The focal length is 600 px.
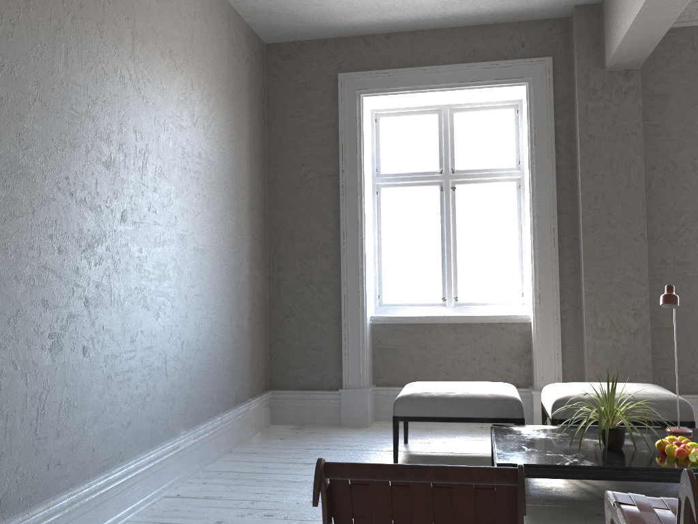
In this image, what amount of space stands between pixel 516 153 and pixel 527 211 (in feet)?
1.97

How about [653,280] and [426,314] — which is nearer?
[653,280]

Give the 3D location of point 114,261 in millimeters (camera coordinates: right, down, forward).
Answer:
(-1299, -2, 3015)

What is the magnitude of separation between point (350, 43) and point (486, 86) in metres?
1.23

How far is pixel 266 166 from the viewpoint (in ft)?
17.2

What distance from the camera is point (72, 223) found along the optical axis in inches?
107

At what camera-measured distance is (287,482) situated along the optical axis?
358 centimetres

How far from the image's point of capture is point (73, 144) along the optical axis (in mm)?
2728

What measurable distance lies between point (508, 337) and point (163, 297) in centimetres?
286

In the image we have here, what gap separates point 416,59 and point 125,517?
3.95 meters

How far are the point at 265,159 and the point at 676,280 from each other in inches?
137

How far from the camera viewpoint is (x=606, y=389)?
3.81m

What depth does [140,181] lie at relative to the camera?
327cm

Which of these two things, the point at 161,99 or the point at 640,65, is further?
the point at 640,65

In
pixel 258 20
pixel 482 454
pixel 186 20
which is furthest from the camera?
pixel 258 20

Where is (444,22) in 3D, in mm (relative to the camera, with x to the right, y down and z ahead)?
(565, -1957, 4945)

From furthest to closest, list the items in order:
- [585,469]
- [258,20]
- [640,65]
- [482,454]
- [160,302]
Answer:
1. [258,20]
2. [640,65]
3. [482,454]
4. [160,302]
5. [585,469]

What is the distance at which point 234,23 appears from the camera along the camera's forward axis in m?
4.63

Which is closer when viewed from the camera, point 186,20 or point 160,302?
point 160,302

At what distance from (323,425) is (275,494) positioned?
1678mm

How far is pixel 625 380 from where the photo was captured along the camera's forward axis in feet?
14.8

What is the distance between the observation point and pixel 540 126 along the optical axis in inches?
191

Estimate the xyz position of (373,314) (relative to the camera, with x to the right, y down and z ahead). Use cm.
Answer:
(-1, 47, 538)
